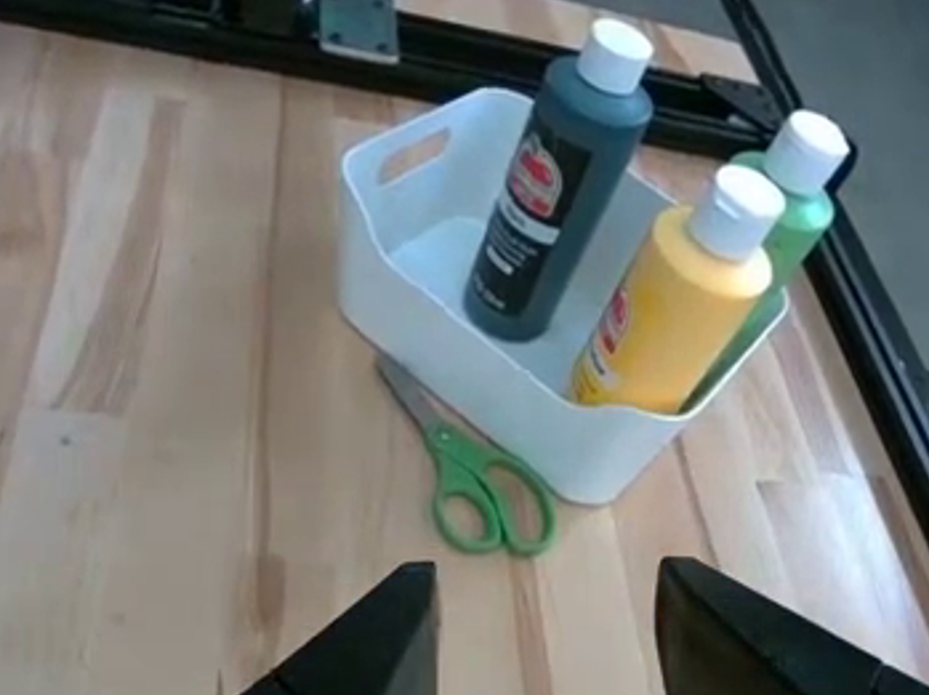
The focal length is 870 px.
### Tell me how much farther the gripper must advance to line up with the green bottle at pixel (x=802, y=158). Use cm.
26.7 cm.

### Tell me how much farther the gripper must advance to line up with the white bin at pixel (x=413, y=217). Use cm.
38.9 cm.

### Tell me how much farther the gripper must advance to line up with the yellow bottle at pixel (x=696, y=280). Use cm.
21.5 cm.

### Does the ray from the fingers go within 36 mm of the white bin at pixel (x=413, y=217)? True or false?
False.

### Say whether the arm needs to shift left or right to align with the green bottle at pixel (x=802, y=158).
Right.

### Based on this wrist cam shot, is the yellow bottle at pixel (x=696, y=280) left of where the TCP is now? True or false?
False.

